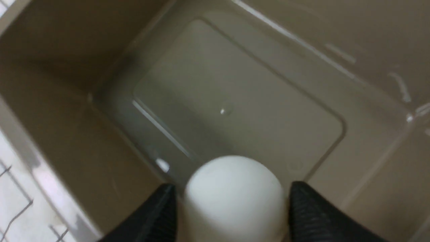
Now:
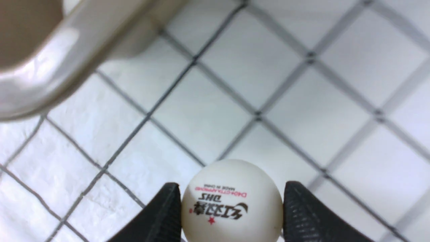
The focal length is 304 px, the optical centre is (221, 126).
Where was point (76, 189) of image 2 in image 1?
out of view
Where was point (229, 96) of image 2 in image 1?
out of view
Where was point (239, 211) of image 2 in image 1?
moved
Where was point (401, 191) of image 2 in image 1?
out of view
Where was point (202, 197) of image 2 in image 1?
moved
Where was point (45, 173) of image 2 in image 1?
out of view
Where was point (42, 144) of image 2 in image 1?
out of view
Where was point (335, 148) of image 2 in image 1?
out of view
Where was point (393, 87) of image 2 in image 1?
out of view
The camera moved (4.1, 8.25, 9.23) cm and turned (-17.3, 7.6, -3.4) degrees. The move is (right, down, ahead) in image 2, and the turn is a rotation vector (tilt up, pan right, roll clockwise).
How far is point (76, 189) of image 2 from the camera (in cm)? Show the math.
In image 1: out of view, so can't triangulate
Depth by eye ≈ 16.9 cm
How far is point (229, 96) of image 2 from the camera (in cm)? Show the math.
In image 1: out of view, so can't triangulate
Depth by eye ≈ 15.9 cm
